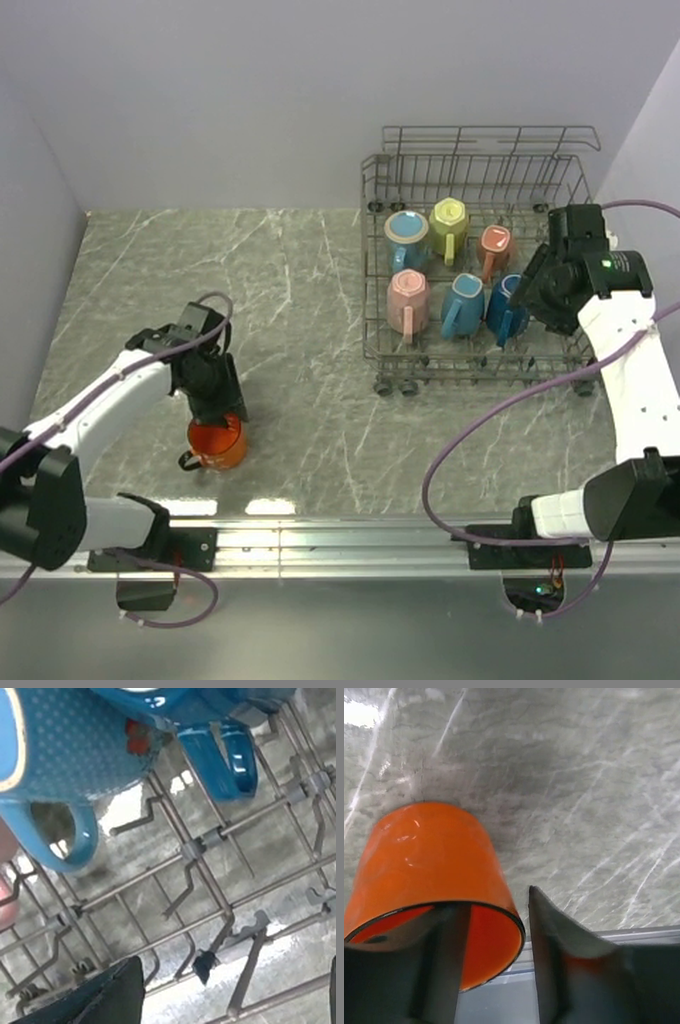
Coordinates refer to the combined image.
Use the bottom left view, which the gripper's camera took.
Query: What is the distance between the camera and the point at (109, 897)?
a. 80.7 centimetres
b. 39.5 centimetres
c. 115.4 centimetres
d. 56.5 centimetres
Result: b
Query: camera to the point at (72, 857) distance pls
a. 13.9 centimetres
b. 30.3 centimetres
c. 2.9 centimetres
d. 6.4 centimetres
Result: b
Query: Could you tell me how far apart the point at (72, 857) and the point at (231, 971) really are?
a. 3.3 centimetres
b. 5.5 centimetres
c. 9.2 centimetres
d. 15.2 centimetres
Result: d
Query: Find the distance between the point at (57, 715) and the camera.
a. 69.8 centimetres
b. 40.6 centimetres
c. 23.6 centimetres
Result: c
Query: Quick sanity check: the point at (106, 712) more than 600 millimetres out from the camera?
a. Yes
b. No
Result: b
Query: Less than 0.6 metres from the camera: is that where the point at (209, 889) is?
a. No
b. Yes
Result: b
